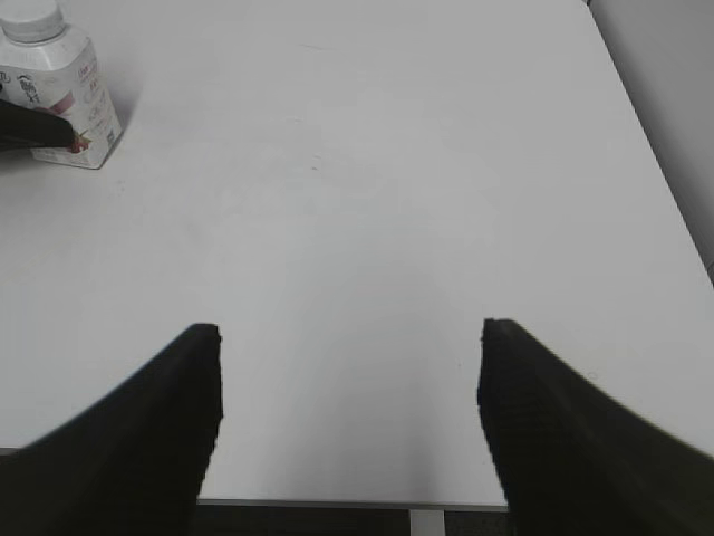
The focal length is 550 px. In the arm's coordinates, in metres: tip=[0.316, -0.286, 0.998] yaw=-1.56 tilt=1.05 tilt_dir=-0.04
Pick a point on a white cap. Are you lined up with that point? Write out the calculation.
White cap: pixel (28, 21)
Going straight down, the gripper lands at: (317, 534)
Offset right in the picture ≈ -0.206 m
Offset up in the picture ≈ 0.300 m
Picture right, in the arm's axes = (cos(yaw), sin(yaw)) = (cos(-1.56), sin(-1.56)) = (0.011, -1.000)
Picture up, in the arm's axes = (-sin(yaw), cos(yaw)) = (1.000, 0.011)
Move = offset right × picture right + offset up × picture up = -0.206 × (0.011, -1.000) + 0.300 × (1.000, 0.011) = (0.298, 0.209) m
New position = tip + move = (0.316, -0.286) + (0.298, 0.209) = (0.614, -0.077) m
Distance to move = √(0.298² + 0.209²) = 0.364 m
Lined up (within 0.02 m)? 0.364 ≥ 0.02, so no
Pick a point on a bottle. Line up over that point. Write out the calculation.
Bottle: pixel (50, 75)
Going straight down, the gripper lands at: (317, 534)
Offset right in the picture ≈ -0.199 m
Offset up in the picture ≈ 0.287 m
Picture right, in the arm's axes = (cos(yaw), sin(yaw)) = (cos(-1.56), sin(-1.56)) = (0.011, -1.000)
Picture up, in the arm's axes = (-sin(yaw), cos(yaw)) = (1.000, 0.011)
Move = offset right × picture right + offset up × picture up = -0.199 × (0.011, -1.000) + 0.287 × (1.000, 0.011) = (0.285, 0.202) m
New position = tip + move = (0.316, -0.286) + (0.285, 0.202) = (0.601, -0.084) m
Distance to move = √(0.285² + 0.202²) = 0.349 m
Lined up before the move (within 0.02 m)? 0.349 ≥ 0.02, so no
